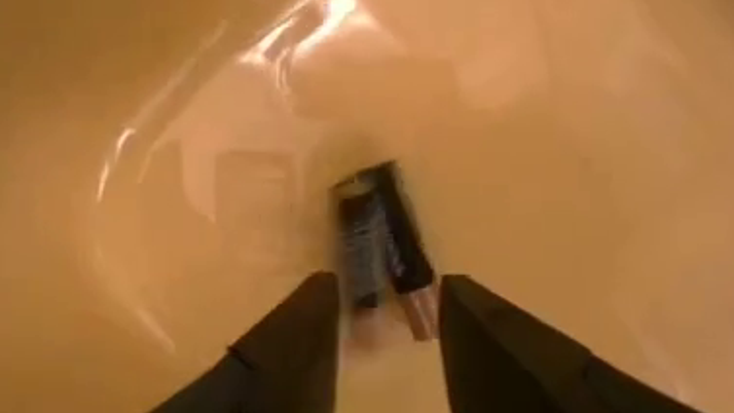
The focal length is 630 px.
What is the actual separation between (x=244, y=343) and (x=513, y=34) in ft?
0.39

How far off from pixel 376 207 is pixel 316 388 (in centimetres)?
9.1

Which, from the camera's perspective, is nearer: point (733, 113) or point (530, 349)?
point (530, 349)

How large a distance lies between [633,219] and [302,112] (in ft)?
0.30

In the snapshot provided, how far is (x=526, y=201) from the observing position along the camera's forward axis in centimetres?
17.0

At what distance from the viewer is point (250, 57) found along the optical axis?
166 millimetres

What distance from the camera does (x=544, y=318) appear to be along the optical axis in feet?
0.57

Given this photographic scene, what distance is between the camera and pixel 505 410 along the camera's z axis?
75mm

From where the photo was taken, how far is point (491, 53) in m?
0.16

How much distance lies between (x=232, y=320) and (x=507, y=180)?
85mm

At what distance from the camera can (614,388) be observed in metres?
0.07

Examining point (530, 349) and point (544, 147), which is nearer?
point (530, 349)

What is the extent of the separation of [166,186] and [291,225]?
0.120 ft

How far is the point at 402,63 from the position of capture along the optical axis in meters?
0.17

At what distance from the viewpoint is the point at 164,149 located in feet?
0.56

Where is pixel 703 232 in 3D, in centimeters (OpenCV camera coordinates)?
(8.7, 0.7, 16.9)

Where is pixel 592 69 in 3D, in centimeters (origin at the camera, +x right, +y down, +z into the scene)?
(5.7, -3.5, 16.4)

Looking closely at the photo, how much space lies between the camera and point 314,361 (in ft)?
0.25

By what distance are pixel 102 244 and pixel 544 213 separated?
0.12 meters

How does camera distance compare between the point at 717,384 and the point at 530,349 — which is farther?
the point at 717,384

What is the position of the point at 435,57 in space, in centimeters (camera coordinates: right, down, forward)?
(1.7, -3.9, 16.5)
